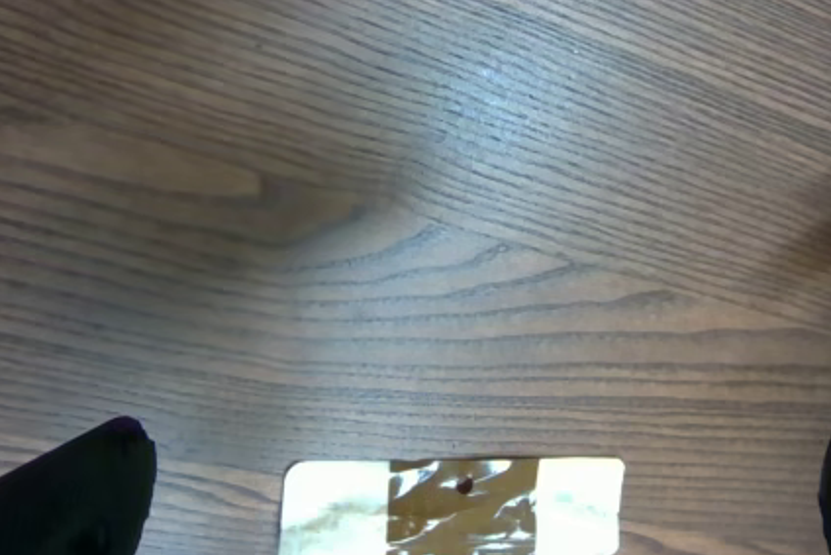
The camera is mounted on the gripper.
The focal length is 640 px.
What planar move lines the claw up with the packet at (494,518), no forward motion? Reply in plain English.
0.009 m to the right and 0.183 m down to line up with the packet at (494,518).
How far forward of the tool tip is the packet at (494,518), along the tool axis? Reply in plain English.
About 0.139 m along the axis.
